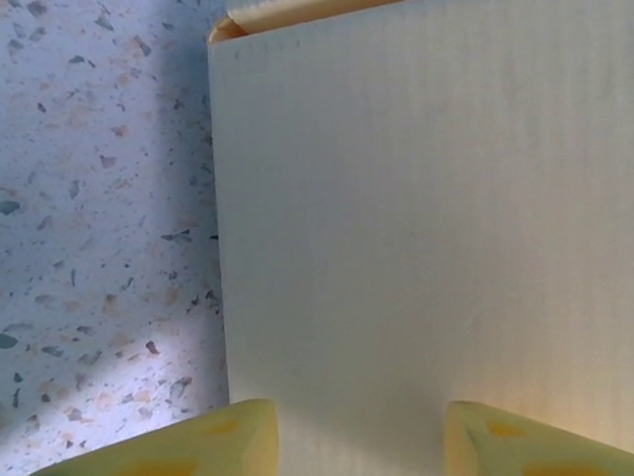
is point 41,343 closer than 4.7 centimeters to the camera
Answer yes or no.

No.

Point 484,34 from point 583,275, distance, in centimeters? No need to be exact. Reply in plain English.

distance from point 484,34 to point 583,275 is roughly 4 centimeters

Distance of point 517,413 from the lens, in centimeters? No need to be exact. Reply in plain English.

Along the camera's viewing axis, point 517,413 is 8 centimeters out.

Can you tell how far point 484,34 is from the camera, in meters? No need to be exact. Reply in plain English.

The distance from the camera to point 484,34 is 0.08 meters.

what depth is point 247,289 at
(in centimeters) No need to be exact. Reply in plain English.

From the viewpoint of this photo, point 247,289 is 11 centimeters away.

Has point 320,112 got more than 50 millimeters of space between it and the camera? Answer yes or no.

Yes.

